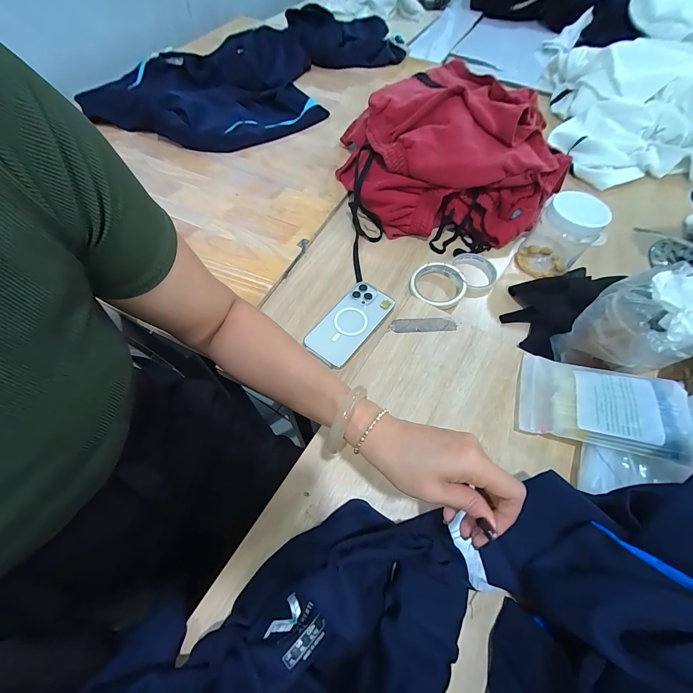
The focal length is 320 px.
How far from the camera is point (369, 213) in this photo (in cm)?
64.1

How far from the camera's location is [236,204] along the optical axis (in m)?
0.651

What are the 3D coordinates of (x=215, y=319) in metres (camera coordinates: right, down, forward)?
(-0.135, -0.028, 0.325)

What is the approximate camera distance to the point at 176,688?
10.01 inches

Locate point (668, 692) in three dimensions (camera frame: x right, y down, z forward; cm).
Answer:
(21.0, 22.6, 20.7)

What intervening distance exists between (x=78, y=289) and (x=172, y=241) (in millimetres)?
86

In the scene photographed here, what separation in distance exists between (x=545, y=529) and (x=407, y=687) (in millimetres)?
183

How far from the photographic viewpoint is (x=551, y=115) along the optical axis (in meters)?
0.898

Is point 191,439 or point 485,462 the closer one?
point 485,462

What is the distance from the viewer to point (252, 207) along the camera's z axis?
2.140ft

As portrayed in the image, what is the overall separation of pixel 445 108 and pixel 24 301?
677 mm

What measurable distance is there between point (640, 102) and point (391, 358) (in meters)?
0.960

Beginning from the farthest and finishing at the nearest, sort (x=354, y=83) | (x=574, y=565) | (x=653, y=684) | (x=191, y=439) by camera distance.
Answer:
(x=354, y=83) > (x=191, y=439) > (x=574, y=565) > (x=653, y=684)

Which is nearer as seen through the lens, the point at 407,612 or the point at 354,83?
the point at 407,612

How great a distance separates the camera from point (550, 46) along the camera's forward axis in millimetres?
1069

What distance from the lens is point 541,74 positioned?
1003mm

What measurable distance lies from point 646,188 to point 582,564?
0.892 m

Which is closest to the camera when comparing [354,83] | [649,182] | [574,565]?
[574,565]

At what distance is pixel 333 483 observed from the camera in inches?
14.52

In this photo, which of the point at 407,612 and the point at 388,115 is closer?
the point at 407,612

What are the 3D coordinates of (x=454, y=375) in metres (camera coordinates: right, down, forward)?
(0.150, 0.040, 0.441)

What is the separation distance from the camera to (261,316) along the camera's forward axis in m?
0.356

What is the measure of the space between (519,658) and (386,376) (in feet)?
0.988
